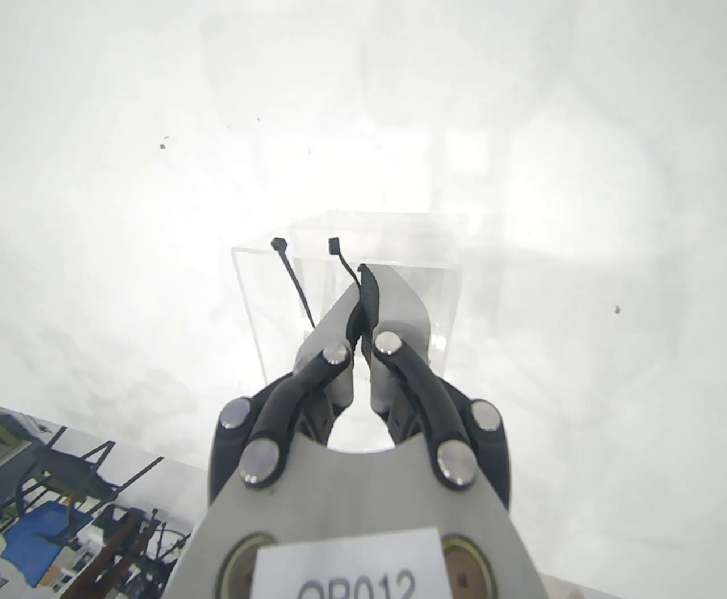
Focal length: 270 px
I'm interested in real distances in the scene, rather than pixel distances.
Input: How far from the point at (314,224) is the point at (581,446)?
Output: Around 20.3 cm.
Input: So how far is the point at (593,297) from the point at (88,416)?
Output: Around 55.2 cm.
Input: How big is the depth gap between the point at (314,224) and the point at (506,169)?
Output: Around 3.0 cm.
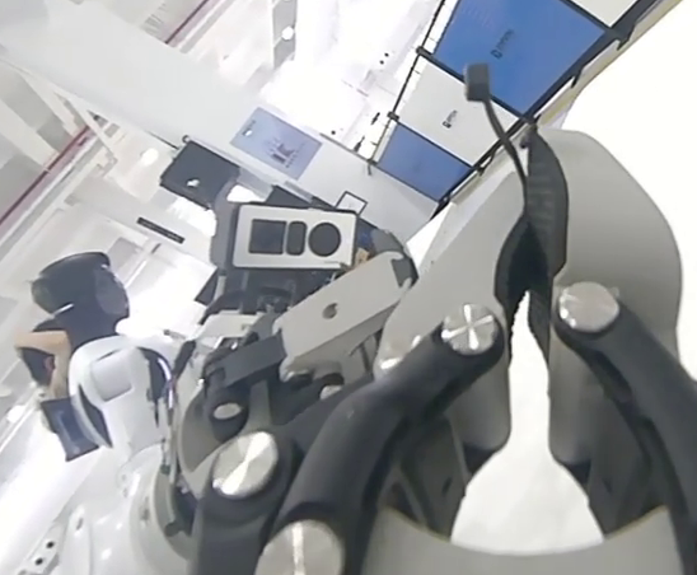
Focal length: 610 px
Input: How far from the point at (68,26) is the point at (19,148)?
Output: Around 226.6 cm.
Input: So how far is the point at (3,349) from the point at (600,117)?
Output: Around 946.2 cm.
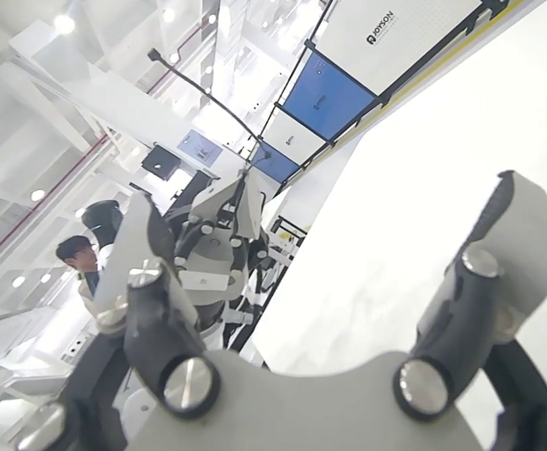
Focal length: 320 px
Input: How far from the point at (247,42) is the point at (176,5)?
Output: Around 172.4 cm.
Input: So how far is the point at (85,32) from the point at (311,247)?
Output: Around 728.9 cm.
